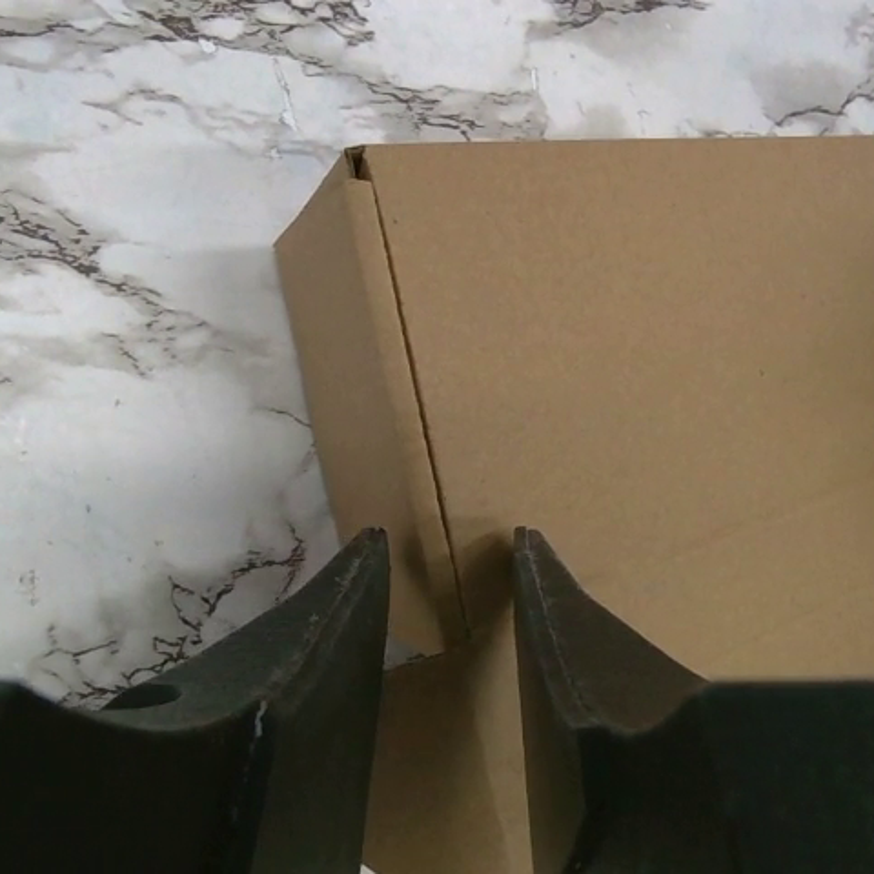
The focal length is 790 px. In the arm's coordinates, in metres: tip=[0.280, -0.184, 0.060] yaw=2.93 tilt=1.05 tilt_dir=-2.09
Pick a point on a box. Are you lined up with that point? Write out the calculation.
Box: pixel (630, 337)
Going straight down, the gripper lands at: (447, 546)
Offset right in the image ≈ 0.040 m
Offset up in the image ≈ 0.043 m
Image right, in the arm's axes = (cos(yaw), sin(yaw)) = (cos(2.93), sin(2.93)) = (-0.978, 0.210)
Image up, in the arm's axes = (-sin(yaw), cos(yaw)) = (-0.210, -0.978)
Move = offset right · image right + offset up · image up = 0.040 · (-0.978, 0.210) + 0.043 · (-0.210, -0.978) = (-0.048, -0.034) m
Goal = tip + move = (0.280, -0.184) + (-0.048, -0.034) = (0.232, -0.218) m
Length of the move = √((-0.048)² + (-0.034)²) = 0.059 m
Lined up (within 0.02 m)? 0.059 ≥ 0.02, so no
